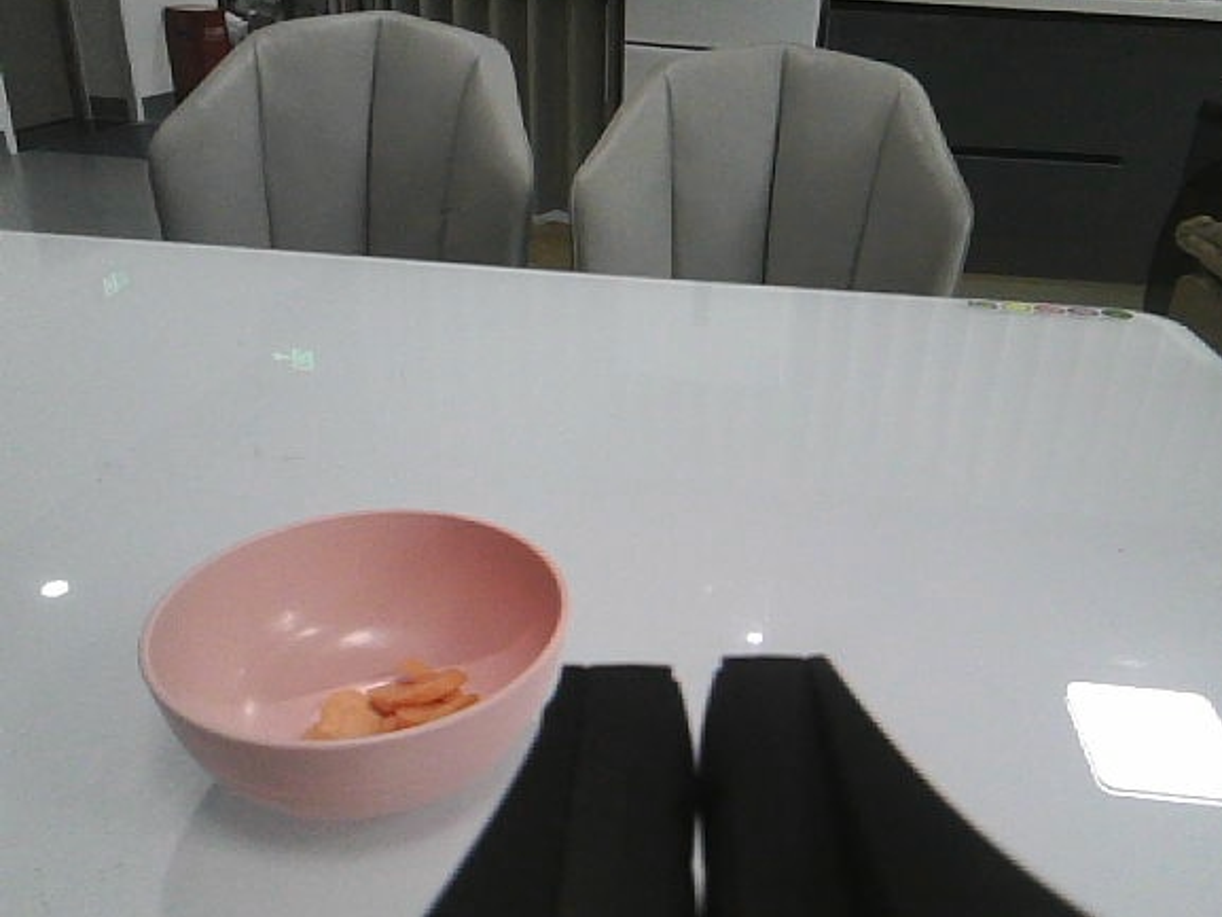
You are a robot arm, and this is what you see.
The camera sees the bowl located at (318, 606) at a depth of 37.2cm.
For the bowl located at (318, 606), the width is 12.1cm.
